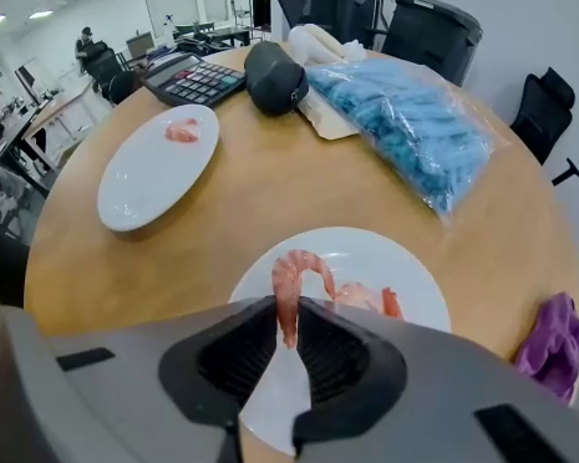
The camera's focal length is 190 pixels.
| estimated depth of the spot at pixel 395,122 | 15.5 centimetres |
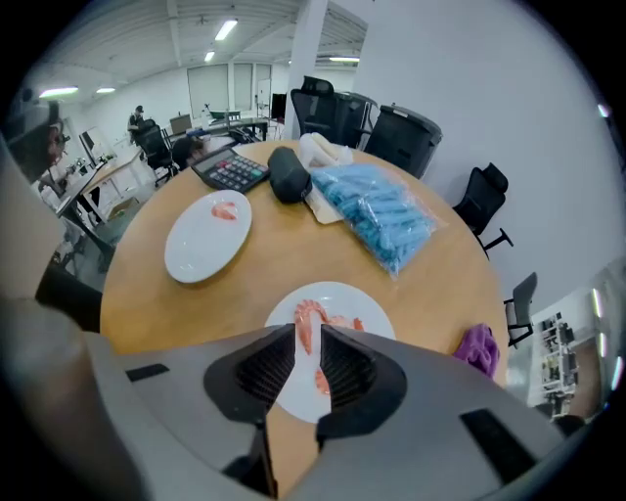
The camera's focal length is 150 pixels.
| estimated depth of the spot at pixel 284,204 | 26.5 centimetres |
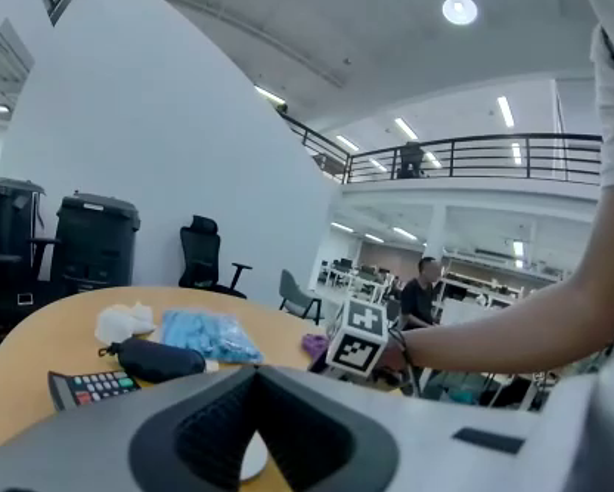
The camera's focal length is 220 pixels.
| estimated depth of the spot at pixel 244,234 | 255.6 centimetres |
